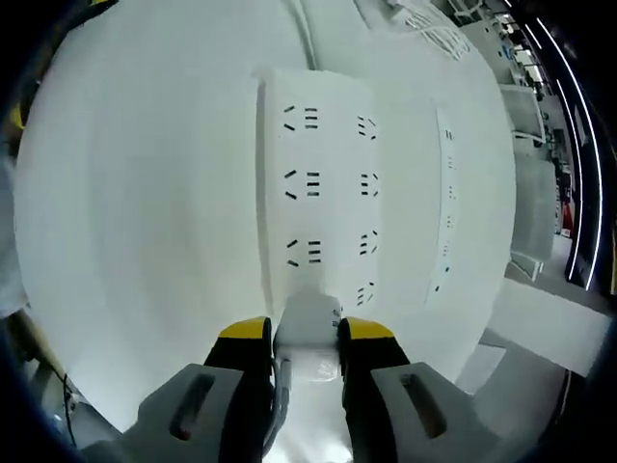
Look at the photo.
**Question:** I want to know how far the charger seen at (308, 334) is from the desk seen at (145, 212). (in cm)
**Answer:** About 14.1 cm.

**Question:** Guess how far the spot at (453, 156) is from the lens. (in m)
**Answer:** Its depth is about 0.225 m.

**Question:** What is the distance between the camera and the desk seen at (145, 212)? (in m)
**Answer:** The camera is 0.118 m from the desk seen at (145, 212).

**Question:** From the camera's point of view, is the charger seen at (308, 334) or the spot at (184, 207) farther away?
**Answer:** The spot at (184, 207).

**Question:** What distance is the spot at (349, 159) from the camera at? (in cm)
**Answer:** It's about 13.2 cm away.

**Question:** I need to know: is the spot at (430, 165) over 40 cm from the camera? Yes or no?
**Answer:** no

